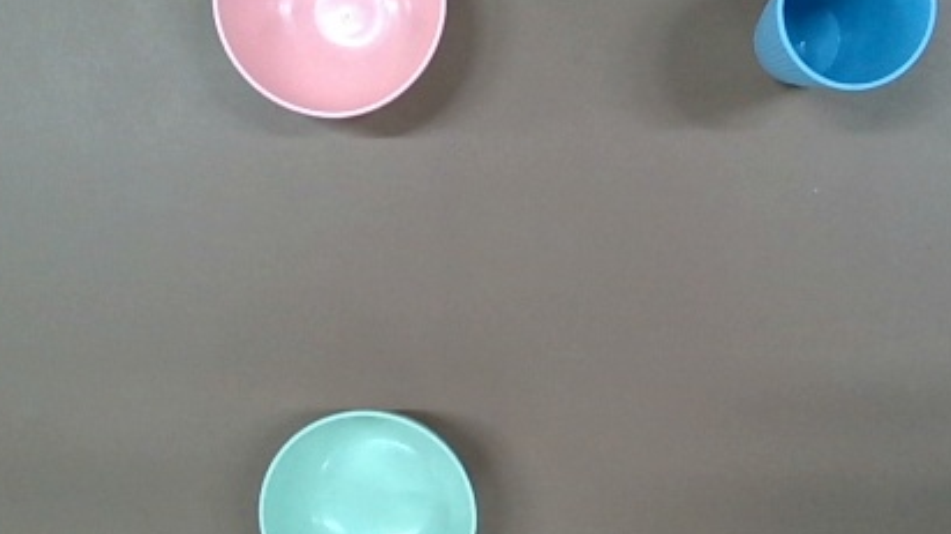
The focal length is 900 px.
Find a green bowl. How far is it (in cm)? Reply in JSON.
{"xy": [369, 518], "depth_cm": 59.7}
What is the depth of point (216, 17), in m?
0.517
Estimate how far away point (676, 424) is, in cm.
59.8
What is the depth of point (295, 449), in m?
0.568
